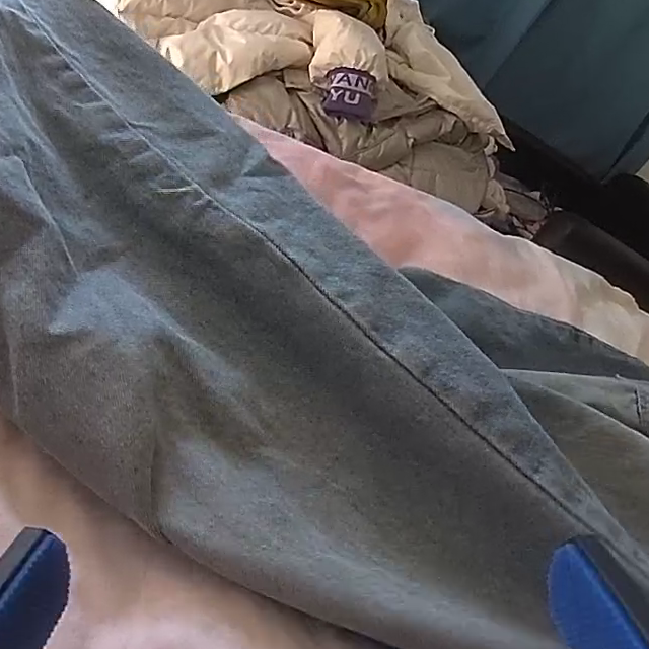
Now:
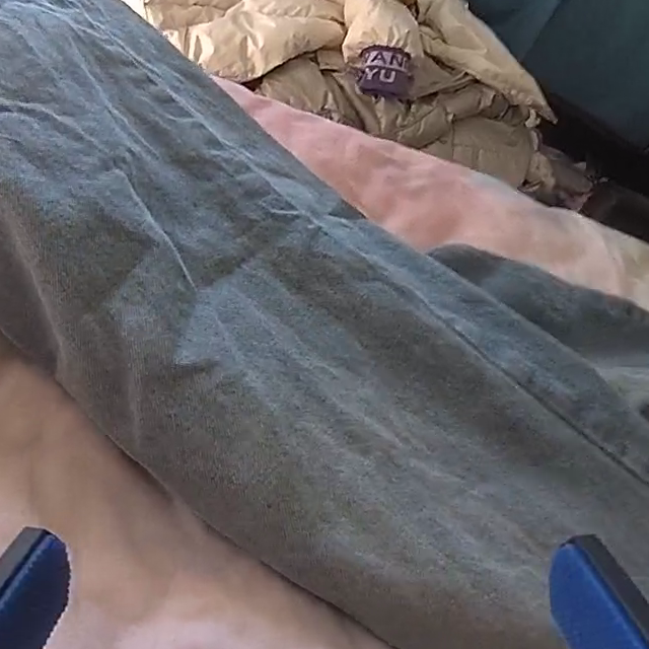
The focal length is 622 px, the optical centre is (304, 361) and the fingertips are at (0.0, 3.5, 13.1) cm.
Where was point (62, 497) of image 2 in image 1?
[37, 497]
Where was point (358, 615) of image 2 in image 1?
[319, 616]
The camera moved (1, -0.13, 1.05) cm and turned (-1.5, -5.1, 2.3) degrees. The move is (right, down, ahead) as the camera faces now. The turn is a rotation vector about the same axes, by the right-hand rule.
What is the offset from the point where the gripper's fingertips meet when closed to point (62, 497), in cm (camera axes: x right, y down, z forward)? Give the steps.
In image 1: (37, 497)
Lens distortion: too large to triangulate
Estimated depth ~ 21.0 cm
Right of the camera ~ -8.8 cm
Down from the camera ~ 4.9 cm
From the fingertips = (right, down, depth) - fingertips = (-8.8, 4.9, 21.0) - (0.0, 3.5, 13.1) = (-8.8, 1.4, 7.9) cm
Would the fingertips close on that exact spot? no
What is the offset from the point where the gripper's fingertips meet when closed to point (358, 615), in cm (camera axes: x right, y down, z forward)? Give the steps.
In image 1: (319, 616)
Lens distortion: large, but it has little effect on this depth
Corrected for the turn = (319, 616) rotated by (1.5, 5.1, -2.3) degrees = (384, 597)
Disparity in x = 384 - 358 = 26 px
Pixels from centre = 384 - 304 = 80 px
Depth = (focal length * move right - pixels from centre * move ahead) / disparity = (622 * 1 - 80 * 1.05) / 26 = (622 - 84) / 26 = 538 / 26 = 20.7 cm
Right of the camera ~ 1.9 cm
Down from the camera ~ 9.0 cm
From the fingertips = (right, down, depth) - fingertips = (1.9, 9.0, 20.7) - (0.0, 3.5, 13.1) = (1.9, 5.5, 7.6) cm
Would the fingertips close on that exact spot? no
